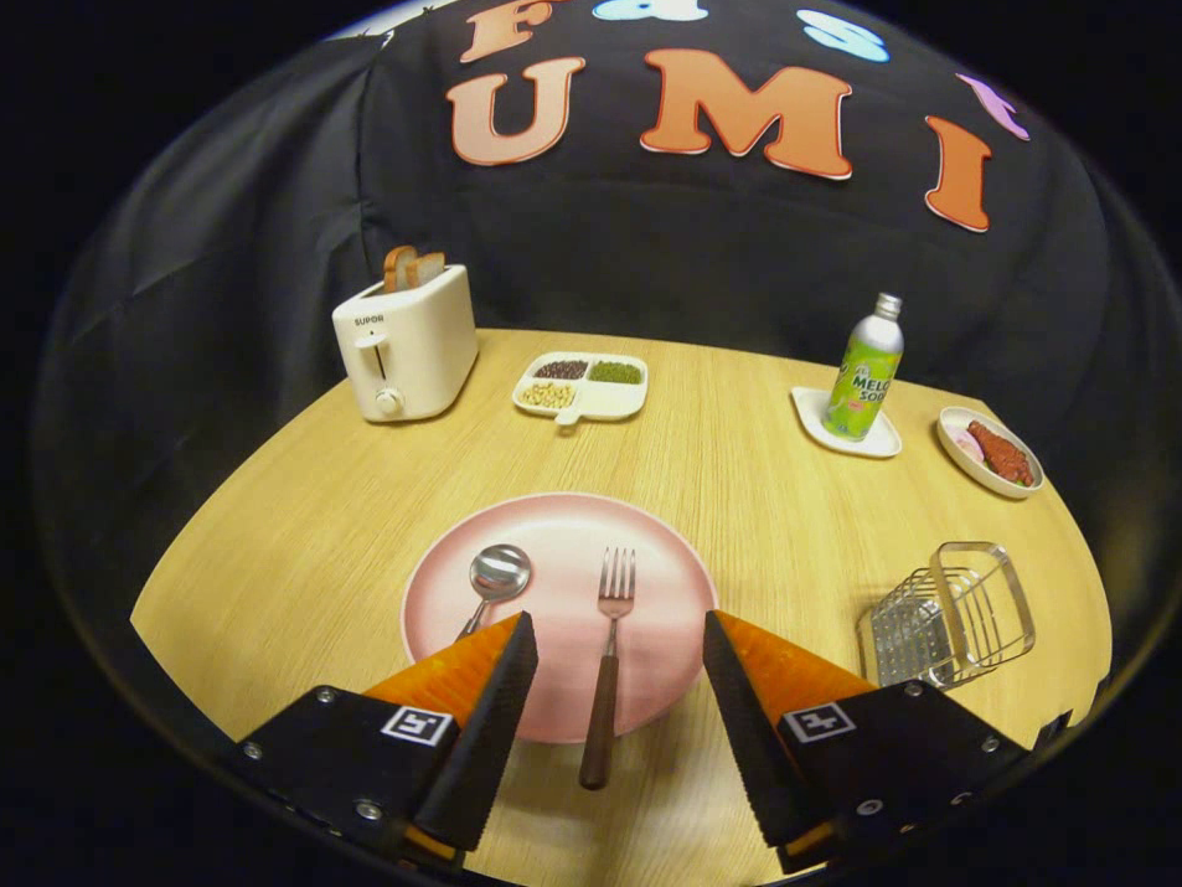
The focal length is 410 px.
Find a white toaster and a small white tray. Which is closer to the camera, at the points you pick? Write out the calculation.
White toaster: at (403, 330), depth ≈ 36.1 cm
Small white tray: at (607, 401), depth ≈ 46.5 cm
Depths: 36.1 < 46.5
Answer: white toaster
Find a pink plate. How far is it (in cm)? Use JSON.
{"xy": [563, 525], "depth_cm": 31.6}
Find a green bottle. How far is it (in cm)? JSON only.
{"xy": [872, 355], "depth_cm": 35.8}
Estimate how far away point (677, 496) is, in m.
0.359
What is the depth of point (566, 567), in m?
0.285
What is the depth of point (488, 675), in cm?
9.6
